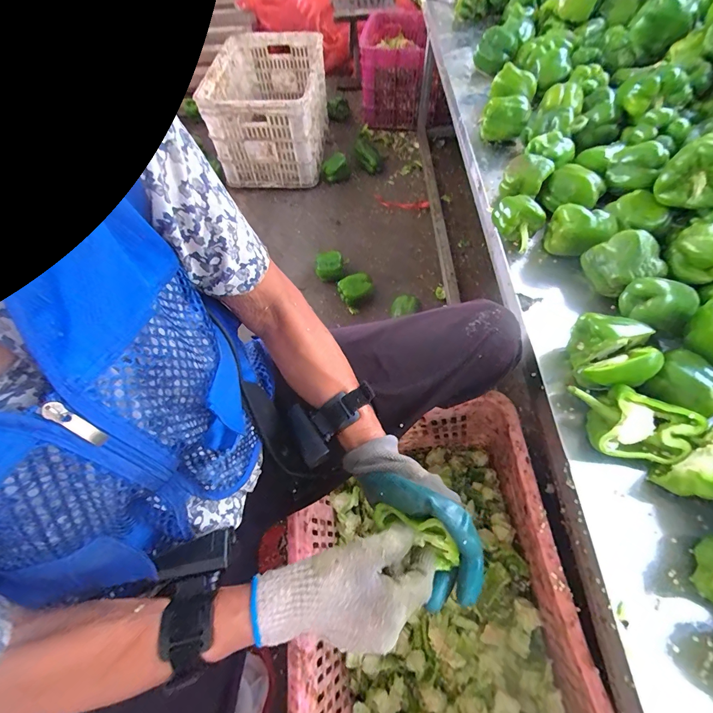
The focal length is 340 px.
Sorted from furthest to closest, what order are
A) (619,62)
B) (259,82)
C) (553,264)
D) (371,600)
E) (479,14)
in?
(259,82), (479,14), (619,62), (553,264), (371,600)

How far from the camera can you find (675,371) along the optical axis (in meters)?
0.386

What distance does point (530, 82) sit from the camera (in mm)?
671

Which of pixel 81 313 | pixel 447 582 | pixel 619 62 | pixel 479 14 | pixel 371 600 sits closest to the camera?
pixel 81 313

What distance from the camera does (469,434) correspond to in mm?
628

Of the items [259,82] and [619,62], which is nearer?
[619,62]

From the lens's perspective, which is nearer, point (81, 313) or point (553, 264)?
point (81, 313)

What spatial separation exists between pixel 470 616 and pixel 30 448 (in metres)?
0.609

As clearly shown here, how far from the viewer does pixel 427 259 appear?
103.7 cm

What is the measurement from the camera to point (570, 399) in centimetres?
44.1

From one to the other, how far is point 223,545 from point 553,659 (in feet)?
1.799

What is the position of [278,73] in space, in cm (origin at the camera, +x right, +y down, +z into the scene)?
(-26.8, -96.9, 118.0)

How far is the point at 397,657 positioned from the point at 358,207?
1.111m

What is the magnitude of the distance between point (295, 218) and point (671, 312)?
980 millimetres

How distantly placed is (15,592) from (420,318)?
1.439ft

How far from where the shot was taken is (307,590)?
0.272 m

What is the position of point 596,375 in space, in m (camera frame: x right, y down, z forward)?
(0.270, 0.021, 0.387)

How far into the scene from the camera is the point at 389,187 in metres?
1.144

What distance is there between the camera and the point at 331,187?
1.144 meters

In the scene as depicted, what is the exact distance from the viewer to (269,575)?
0.280 meters

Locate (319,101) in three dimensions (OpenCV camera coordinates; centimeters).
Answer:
(-12.3, -83.7, 113.0)

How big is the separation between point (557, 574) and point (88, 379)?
489mm

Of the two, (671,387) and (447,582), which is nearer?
(447,582)
